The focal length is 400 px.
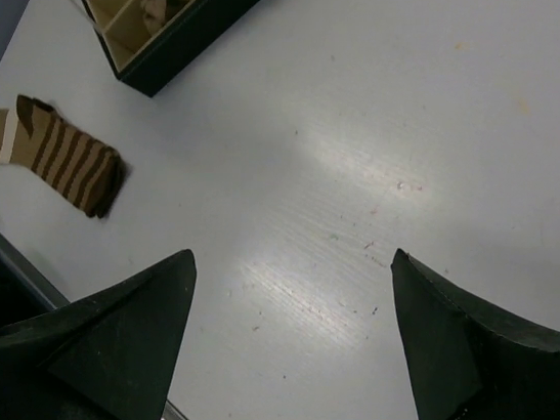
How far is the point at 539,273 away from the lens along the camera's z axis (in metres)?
0.27

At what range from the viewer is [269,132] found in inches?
15.09

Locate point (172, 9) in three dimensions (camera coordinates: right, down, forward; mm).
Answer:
(-103, -193, 395)

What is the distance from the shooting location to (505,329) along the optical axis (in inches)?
2.98

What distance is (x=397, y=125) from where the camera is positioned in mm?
328

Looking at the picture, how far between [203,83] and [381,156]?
0.695ft

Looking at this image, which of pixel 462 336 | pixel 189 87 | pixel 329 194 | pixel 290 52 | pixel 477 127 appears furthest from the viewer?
pixel 189 87

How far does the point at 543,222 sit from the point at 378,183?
123 millimetres

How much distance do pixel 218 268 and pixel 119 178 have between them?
16.9 centimetres

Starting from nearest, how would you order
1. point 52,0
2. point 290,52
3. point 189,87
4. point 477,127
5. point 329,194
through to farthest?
point 477,127
point 329,194
point 290,52
point 189,87
point 52,0

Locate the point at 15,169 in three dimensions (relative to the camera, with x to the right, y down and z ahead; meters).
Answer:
(-0.349, -0.054, 0.553)

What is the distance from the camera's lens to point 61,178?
49.7 centimetres

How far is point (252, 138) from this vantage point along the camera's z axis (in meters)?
0.39

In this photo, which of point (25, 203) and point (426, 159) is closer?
point (426, 159)

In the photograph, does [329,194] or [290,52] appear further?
[290,52]

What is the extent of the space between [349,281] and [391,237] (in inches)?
1.95

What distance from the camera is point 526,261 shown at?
0.27 metres

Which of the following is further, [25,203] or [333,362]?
[25,203]

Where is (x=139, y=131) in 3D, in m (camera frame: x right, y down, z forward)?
(-0.156, -0.087, 0.460)

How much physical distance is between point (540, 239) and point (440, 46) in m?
0.17

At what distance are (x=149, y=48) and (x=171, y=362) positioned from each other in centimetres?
36.2

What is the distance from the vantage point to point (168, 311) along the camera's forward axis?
125 millimetres

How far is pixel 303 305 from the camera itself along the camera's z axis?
34.1cm
